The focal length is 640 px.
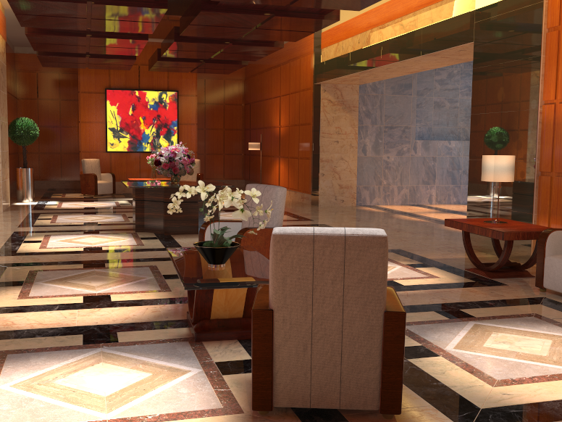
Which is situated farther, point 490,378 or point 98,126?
point 98,126

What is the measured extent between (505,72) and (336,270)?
19.1ft

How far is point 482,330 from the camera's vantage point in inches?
190

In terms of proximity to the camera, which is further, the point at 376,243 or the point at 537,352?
the point at 537,352

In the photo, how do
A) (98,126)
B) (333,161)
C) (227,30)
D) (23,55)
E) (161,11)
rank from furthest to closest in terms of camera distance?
(23,55) → (98,126) → (333,161) → (227,30) → (161,11)

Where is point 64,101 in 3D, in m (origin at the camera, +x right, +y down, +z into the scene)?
(-6.50, -3.28, 19.11)

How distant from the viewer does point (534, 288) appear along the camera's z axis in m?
6.30

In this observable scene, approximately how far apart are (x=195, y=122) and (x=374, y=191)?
5942mm

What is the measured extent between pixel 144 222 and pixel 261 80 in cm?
976

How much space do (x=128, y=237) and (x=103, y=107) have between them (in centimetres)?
907

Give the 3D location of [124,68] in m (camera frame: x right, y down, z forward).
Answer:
(-4.00, -3.63, 16.27)

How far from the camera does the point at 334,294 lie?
9.99 feet

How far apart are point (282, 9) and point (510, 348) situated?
671 cm

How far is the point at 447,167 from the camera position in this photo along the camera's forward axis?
15.5 m

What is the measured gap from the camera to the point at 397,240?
940 centimetres

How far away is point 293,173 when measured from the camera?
52.5 feet

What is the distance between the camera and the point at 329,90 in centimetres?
1428

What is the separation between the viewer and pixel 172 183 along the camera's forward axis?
10151 millimetres

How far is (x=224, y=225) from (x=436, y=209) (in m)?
8.81

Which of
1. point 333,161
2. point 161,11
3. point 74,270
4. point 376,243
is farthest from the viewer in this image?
point 333,161

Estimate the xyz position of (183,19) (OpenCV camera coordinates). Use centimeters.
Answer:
(-166, -326, 1088)

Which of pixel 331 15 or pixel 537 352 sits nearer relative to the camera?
pixel 537 352

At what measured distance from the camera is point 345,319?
307cm
